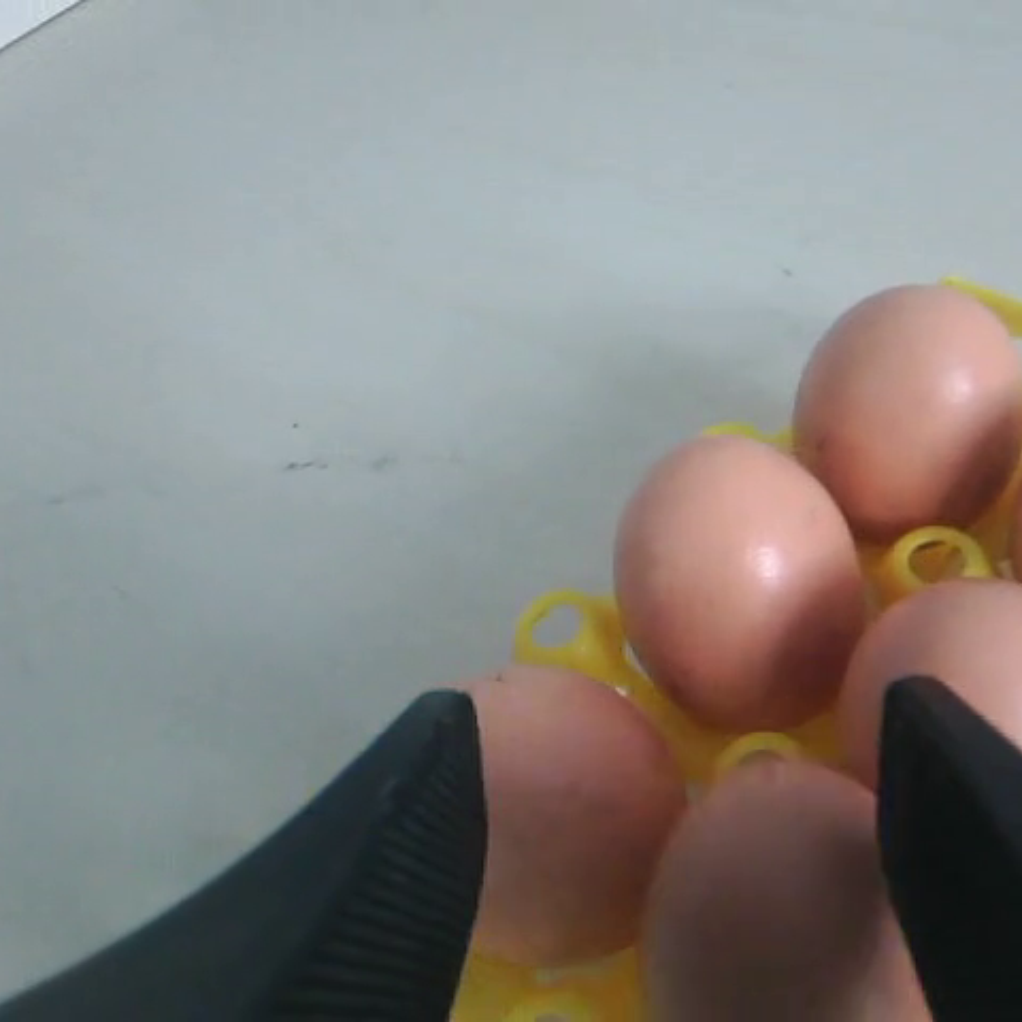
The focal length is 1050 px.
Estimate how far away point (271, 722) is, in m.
0.250
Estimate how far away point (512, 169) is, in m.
0.378
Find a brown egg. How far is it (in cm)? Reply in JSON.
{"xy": [742, 601], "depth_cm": 16.3}
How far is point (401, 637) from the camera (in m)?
0.257
